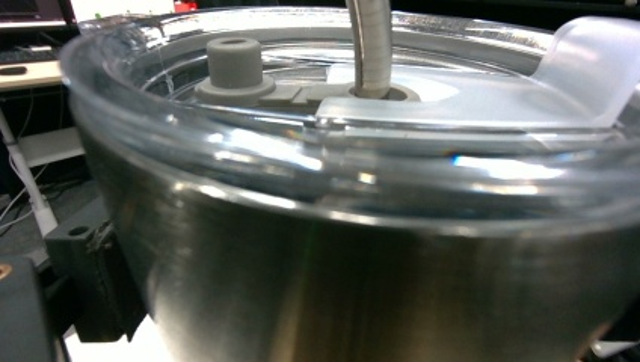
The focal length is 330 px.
Question: In this image, which is closer: point (120, 14) or point (79, 172)?
Answer: point (120, 14)

Question: Give the 3D distance separating point (2, 153) and point (14, 183).
Answer: 18 centimetres

Question: please estimate depth for point (14, 183)
Answer: 168 centimetres

Question: How far does the camera sit from point (61, 201)?
Answer: 175 centimetres

Question: Estimate depth: point (38, 175).
Answer: 173 centimetres

Question: Quick one: depth of point (2, 153)?
Answer: 159 centimetres

